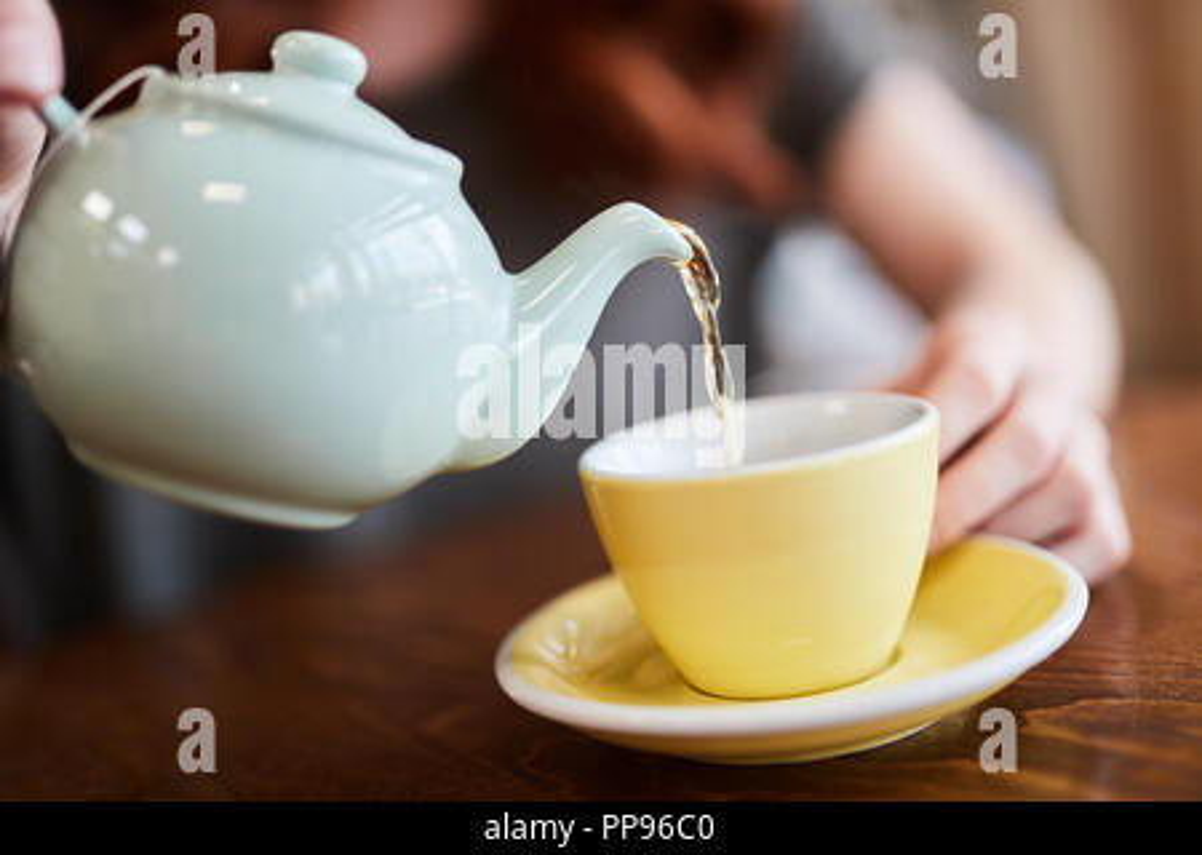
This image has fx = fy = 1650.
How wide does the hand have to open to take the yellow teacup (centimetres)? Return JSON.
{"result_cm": 8.3}

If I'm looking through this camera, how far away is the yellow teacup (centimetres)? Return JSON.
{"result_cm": 40.7}

